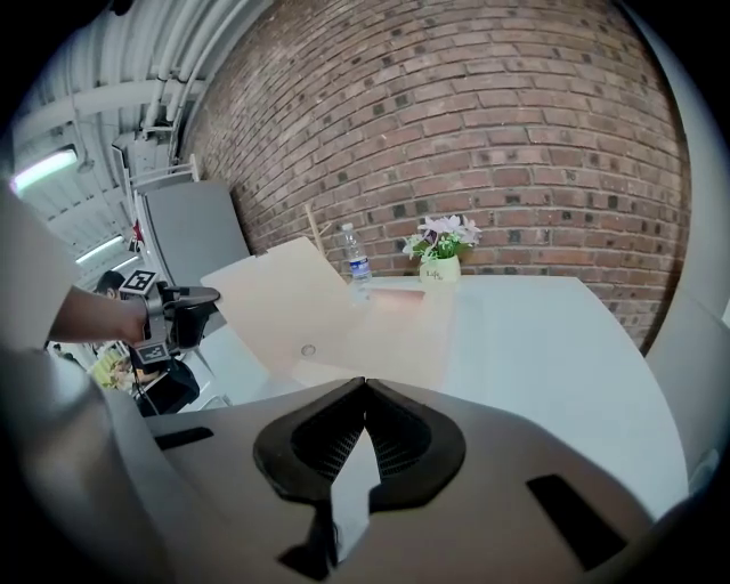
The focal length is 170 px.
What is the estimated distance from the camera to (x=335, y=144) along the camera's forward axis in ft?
1.680

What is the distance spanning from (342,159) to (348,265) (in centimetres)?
42.8

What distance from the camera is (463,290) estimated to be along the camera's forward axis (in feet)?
1.433

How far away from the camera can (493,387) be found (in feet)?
0.614

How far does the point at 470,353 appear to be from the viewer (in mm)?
253

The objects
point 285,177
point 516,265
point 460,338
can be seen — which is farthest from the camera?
point 285,177

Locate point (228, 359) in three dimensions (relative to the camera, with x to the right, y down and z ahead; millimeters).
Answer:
(-386, 189, 396)

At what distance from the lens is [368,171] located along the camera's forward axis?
51.9 cm

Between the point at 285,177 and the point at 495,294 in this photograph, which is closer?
the point at 495,294

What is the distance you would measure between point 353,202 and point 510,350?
644mm

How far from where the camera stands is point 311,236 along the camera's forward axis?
2.535ft

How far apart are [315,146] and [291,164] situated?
15.7 cm

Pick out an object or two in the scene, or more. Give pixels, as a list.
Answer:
- folder (343, 302)

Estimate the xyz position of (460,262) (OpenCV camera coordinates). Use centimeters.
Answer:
(32.0, -10.3, 52.5)

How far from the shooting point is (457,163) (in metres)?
0.389

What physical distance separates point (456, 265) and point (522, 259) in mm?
228

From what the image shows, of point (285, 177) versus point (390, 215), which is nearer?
point (390, 215)

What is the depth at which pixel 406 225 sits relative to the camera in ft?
1.817
